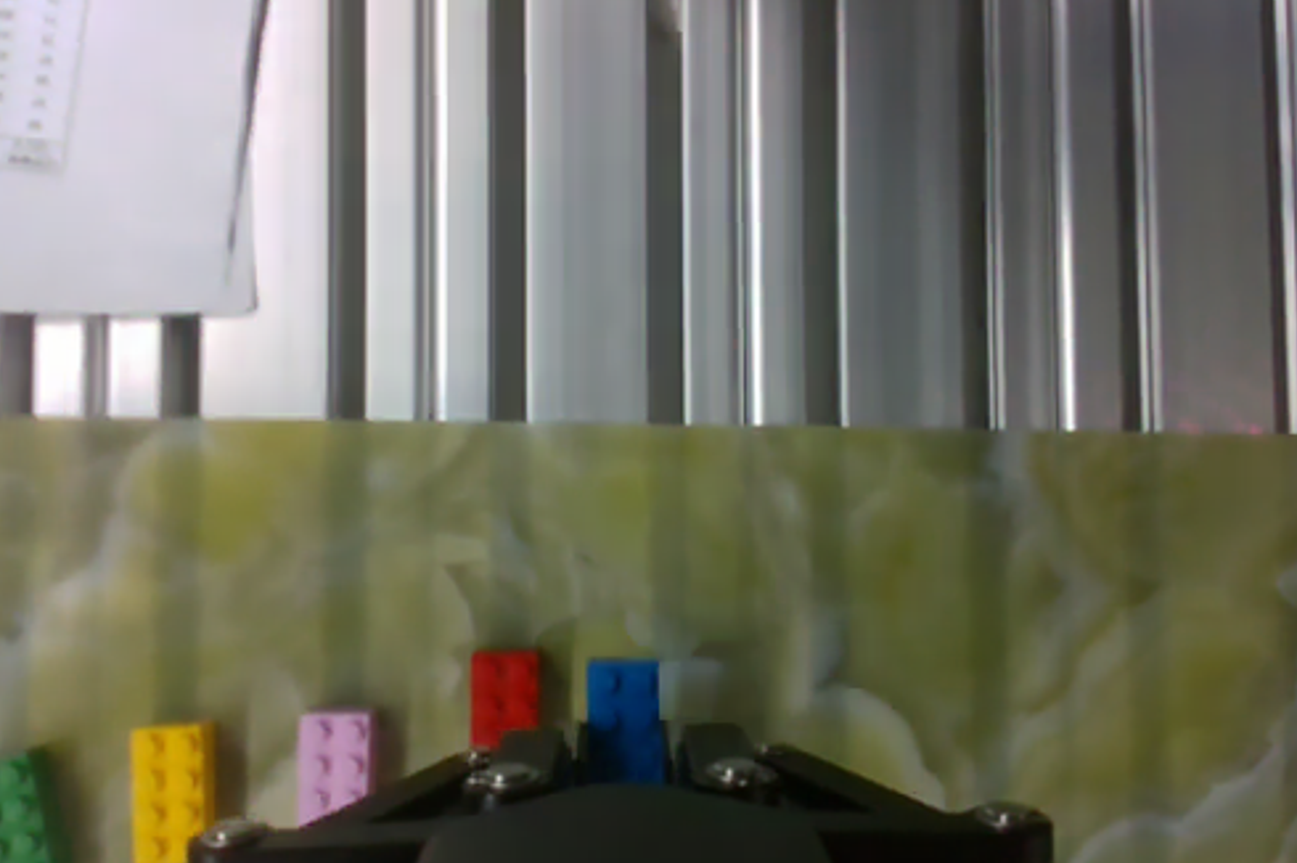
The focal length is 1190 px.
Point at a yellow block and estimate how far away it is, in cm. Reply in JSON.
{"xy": [170, 745], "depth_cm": 28.0}
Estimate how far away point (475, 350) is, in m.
0.30
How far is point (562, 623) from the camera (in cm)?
29.6
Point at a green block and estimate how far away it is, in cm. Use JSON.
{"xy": [11, 808], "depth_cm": 27.7}
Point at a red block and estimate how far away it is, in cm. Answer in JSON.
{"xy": [506, 671], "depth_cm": 28.4}
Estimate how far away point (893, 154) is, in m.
0.31
